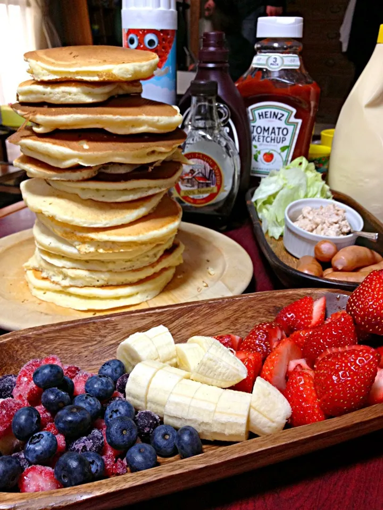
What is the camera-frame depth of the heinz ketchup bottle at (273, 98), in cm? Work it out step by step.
Edge pixels: (260, 16), (285, 165)
Actual span parallel to the image plane ≈ 20.2 cm
Span in the image = sqrt((285 - 260)^2 + (165 - 16)^2) = 151 px
Focal length ≈ 480 px
Depth = focal length * actual span / span in the image = 480 * 20.2 / 151 = 64.2 cm
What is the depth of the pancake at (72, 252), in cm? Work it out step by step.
Edge pixels: (35, 222), (173, 238)
Actual span parallel to the image plane ≈ 12.8 cm
Span in the image = sqrt((173 - 35)^2 + (238 - 222)^2) = 139 px
Depth = focal length * actual span / span in the image = 480 * 12.8 / 139 = 44.2 cm
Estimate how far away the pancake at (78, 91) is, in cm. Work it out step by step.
Edge pixels: (16, 91), (141, 93)
Actual span parallel to the image plane ≈ 10.3 cm
Span in the image = sqrt((141 - 16)^2 + (93 - 91)^2) = 125 px
Depth = focal length * actual span / span in the image = 480 * 10.3 / 125 = 39.6 cm
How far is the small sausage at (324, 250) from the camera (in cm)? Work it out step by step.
Edge pixels: (314, 251), (337, 251)
Actual span parallel to the image plane ≈ 2.4 cm
Span in the image = 337 - 314 = 23 px
Depth = focal length * actual span / span in the image = 480 * 2.4 / 23 = 50.1 cm
